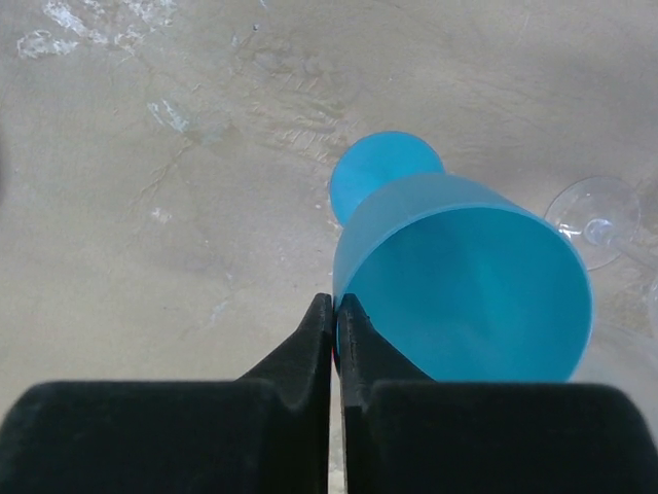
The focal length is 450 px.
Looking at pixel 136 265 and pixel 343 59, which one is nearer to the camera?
pixel 343 59

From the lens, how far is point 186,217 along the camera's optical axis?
292 millimetres

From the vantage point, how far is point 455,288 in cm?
18.2

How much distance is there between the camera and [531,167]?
0.285m

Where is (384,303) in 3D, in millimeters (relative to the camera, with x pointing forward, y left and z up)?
(178, -22, -22)

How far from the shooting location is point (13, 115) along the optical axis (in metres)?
0.266

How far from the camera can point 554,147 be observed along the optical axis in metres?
0.281

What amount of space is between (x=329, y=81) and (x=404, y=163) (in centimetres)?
6.6

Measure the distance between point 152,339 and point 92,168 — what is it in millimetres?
126

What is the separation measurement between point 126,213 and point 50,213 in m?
0.048

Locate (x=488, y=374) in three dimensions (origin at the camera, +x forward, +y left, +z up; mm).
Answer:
(166, -61, -48)

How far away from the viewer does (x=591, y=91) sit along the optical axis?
0.268 m

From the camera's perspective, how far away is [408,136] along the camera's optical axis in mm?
275

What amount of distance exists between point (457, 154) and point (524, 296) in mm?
142

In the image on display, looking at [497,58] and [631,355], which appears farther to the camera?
[631,355]

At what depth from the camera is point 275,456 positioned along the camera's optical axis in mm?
39

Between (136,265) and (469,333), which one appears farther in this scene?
(136,265)

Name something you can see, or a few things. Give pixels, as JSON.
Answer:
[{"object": "blue wine glass", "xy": [472, 298]}]
